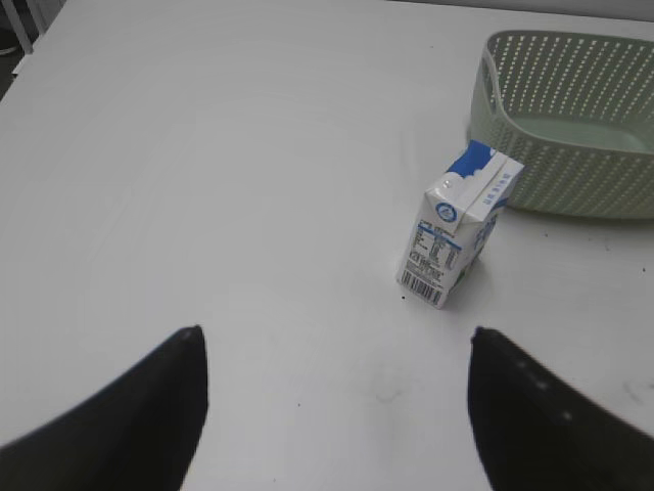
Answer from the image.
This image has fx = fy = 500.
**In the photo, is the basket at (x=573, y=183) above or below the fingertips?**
Above

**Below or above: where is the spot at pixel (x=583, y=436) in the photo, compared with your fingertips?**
Below

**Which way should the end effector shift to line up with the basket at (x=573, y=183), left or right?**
Right

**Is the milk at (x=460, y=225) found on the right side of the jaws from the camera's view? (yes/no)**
Yes

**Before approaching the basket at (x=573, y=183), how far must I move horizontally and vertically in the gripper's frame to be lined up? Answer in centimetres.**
Right: 18 cm, down: 3 cm

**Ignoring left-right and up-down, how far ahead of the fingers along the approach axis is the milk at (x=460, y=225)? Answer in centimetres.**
18 cm

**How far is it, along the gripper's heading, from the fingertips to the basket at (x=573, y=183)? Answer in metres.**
0.28 m

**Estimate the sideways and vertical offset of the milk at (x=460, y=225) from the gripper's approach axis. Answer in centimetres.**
Right: 8 cm, down: 3 cm

